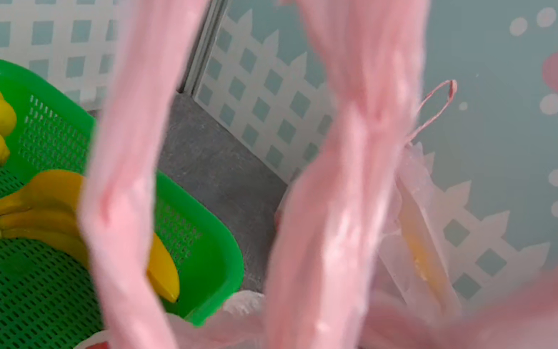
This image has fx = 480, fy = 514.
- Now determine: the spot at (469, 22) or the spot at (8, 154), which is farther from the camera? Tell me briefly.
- The spot at (469, 22) is further away.
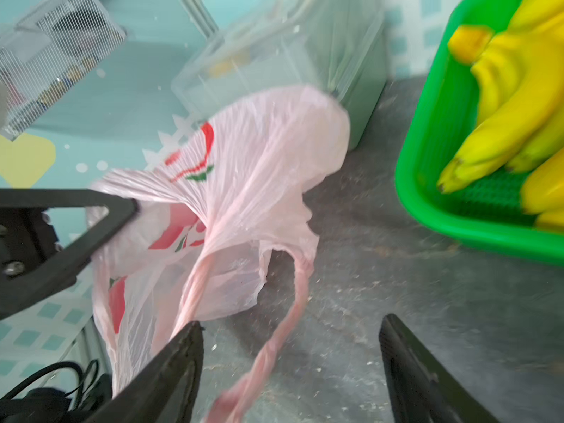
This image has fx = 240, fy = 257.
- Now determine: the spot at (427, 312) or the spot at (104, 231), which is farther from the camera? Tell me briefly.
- The spot at (427, 312) is further away.
